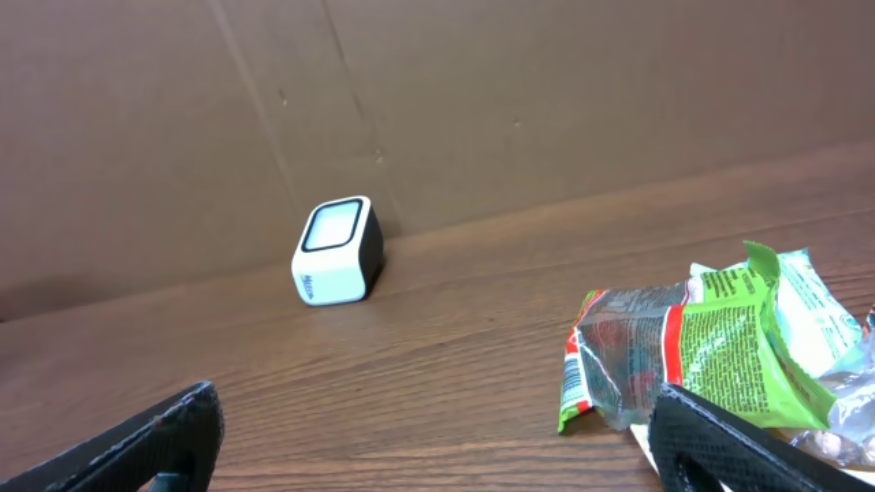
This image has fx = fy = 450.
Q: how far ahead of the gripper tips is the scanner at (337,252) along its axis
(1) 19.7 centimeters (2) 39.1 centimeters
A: 2
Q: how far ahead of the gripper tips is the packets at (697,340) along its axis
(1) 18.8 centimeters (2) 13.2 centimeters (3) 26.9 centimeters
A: 2
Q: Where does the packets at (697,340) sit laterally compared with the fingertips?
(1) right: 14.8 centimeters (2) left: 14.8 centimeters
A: 1
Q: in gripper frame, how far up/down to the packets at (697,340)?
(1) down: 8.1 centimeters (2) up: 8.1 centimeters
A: 1
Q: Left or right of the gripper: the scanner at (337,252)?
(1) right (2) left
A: 2
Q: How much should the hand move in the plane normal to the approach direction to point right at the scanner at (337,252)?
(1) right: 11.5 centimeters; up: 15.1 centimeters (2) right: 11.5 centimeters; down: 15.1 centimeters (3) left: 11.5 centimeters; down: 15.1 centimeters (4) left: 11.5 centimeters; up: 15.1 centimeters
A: 3
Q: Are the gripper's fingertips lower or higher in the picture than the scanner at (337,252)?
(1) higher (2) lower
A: 2
